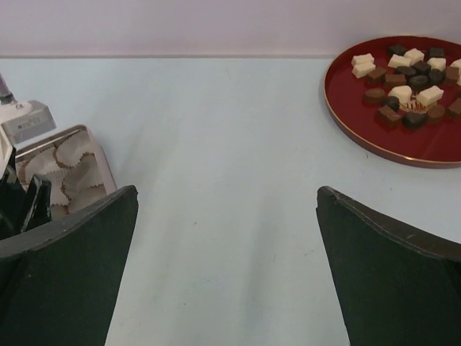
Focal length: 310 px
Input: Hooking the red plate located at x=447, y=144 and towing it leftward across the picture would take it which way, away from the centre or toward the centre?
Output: toward the centre
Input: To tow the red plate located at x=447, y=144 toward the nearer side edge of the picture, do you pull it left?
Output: no
